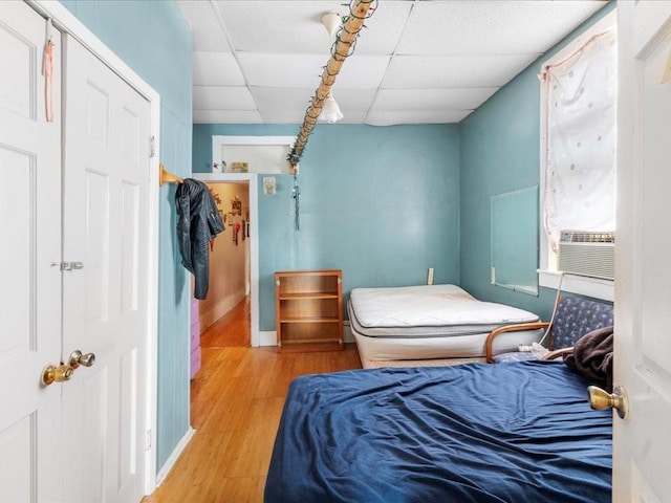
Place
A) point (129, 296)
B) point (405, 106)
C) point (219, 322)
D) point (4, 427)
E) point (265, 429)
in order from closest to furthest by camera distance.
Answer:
1. point (4, 427)
2. point (129, 296)
3. point (265, 429)
4. point (405, 106)
5. point (219, 322)

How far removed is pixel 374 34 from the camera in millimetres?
2520

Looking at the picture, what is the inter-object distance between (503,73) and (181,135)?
2770 mm

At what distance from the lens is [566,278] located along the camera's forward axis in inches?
102

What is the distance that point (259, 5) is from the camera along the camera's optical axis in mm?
2199

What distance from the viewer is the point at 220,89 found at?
3.43 meters

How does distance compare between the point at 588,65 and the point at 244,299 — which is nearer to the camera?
the point at 588,65

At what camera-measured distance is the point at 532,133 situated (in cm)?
299

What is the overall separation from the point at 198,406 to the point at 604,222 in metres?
3.22

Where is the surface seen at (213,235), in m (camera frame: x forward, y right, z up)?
(2.37, -0.82, 0.11)

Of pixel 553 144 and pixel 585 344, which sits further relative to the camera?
pixel 553 144

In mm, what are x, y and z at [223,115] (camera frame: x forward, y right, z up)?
(4152, -1310, 1593)

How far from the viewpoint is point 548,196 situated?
277 cm

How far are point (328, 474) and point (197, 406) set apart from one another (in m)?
2.06

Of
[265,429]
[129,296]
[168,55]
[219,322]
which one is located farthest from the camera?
[219,322]

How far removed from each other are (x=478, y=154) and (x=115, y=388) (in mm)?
3977

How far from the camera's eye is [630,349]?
70 cm

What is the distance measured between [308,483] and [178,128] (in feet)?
6.86

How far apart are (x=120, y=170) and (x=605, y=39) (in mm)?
2858

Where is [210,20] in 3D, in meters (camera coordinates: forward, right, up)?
(2.35, -0.83, 1.54)

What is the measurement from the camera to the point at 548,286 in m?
2.82

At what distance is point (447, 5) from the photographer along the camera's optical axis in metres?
2.21

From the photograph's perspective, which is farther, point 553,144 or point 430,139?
point 430,139
